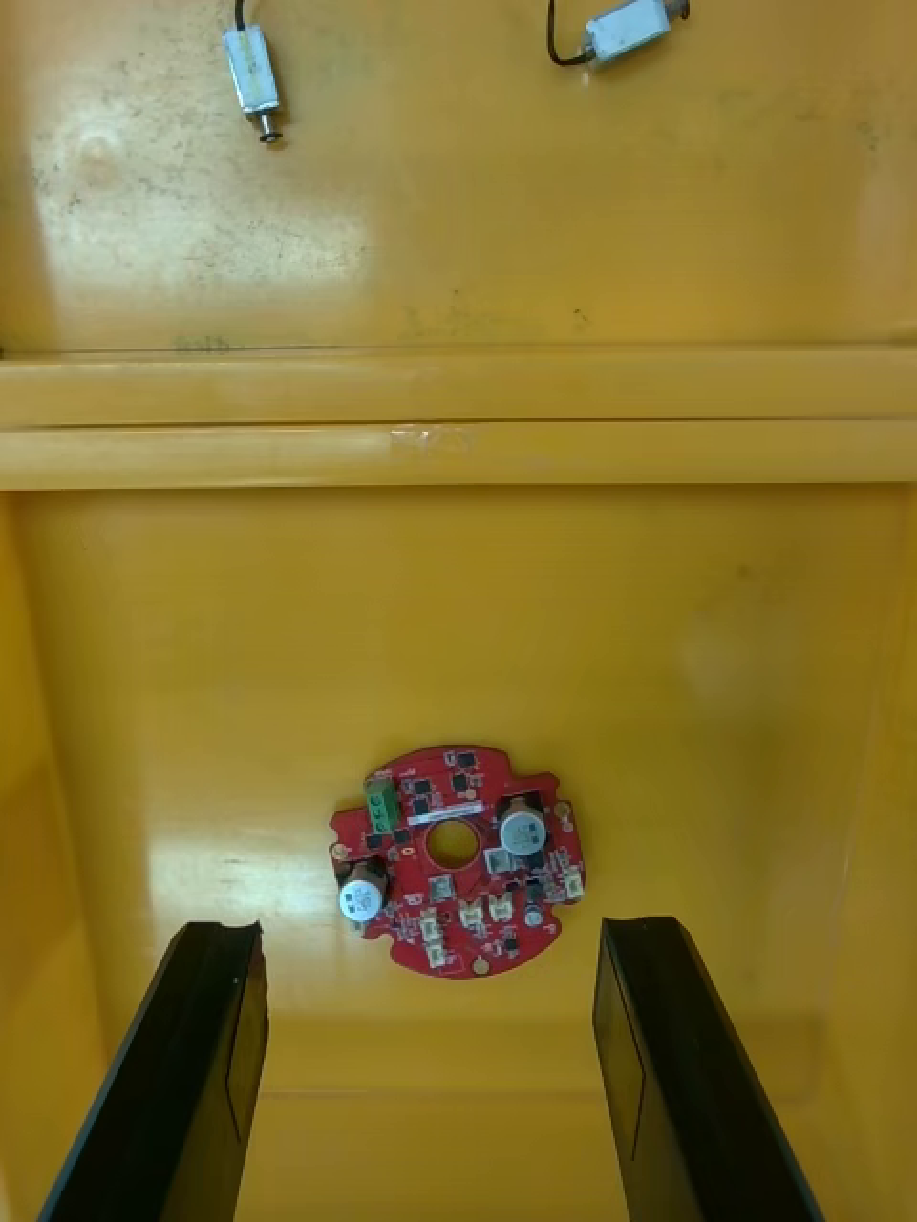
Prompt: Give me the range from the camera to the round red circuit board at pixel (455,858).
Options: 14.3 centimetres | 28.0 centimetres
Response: 28.0 centimetres

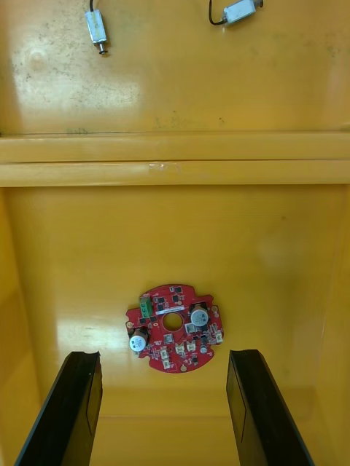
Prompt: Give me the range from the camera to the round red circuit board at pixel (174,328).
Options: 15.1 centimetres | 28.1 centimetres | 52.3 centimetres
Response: 28.1 centimetres

